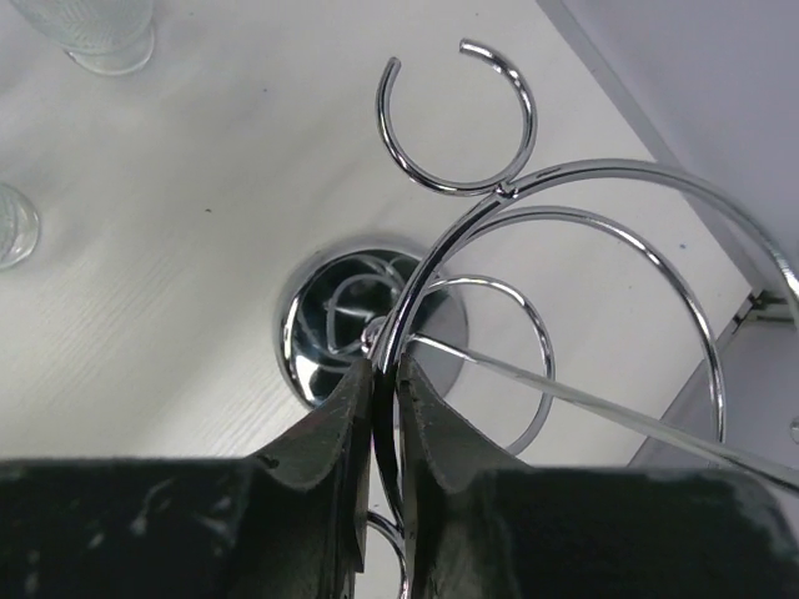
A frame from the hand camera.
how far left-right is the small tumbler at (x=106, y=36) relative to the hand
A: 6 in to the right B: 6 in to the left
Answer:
B
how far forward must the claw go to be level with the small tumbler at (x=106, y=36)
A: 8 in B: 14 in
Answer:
A
